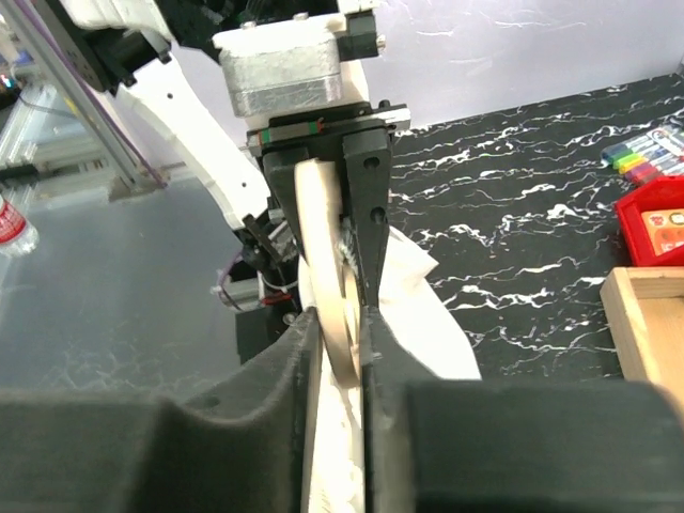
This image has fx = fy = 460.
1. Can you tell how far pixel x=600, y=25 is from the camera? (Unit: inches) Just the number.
30.2
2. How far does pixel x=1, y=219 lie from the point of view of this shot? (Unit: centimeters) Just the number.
74.5
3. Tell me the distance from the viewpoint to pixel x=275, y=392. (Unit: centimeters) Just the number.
7.8
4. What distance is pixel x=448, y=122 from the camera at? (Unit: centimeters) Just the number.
82.9
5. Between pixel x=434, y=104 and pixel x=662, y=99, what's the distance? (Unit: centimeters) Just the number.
39.7
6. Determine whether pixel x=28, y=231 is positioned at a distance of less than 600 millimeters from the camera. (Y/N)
N
